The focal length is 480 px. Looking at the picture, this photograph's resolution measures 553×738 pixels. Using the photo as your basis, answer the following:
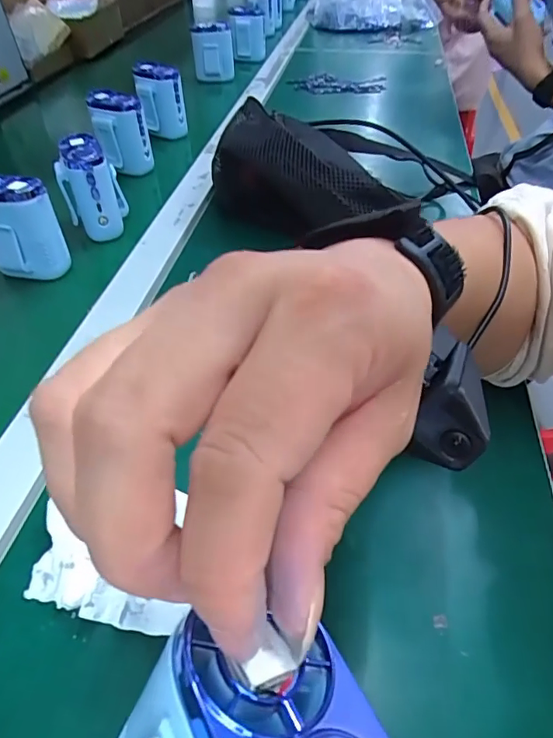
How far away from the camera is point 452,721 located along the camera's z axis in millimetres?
206

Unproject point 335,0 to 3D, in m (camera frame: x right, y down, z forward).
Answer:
(0.130, -0.814, 1.062)

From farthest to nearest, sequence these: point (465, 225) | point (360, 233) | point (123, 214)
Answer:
point (123, 214) > point (465, 225) > point (360, 233)

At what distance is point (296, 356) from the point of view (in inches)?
3.74

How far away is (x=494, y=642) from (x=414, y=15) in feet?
4.431

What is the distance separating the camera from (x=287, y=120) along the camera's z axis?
0.514 m

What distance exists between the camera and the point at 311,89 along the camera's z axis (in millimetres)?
837

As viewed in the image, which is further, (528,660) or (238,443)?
(528,660)

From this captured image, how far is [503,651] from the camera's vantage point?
22.7 centimetres

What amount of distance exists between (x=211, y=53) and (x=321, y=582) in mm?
956

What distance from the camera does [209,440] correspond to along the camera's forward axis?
91mm

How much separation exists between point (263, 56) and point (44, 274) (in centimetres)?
84.7

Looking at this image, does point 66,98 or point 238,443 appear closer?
point 238,443

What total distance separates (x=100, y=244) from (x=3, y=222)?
0.108m

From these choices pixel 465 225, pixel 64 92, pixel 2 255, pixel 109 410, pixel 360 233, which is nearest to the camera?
pixel 109 410

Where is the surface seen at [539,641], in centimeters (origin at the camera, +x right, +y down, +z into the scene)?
(12.7, 13.2, 23.3)

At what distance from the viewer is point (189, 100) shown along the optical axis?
3.017 ft

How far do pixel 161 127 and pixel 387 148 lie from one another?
0.325 m

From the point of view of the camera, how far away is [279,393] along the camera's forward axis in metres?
0.092

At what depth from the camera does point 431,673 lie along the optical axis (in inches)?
8.47

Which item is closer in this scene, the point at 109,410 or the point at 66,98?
the point at 109,410

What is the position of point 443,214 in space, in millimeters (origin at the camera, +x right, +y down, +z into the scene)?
(182, -167, 522)

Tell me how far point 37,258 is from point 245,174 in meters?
0.203
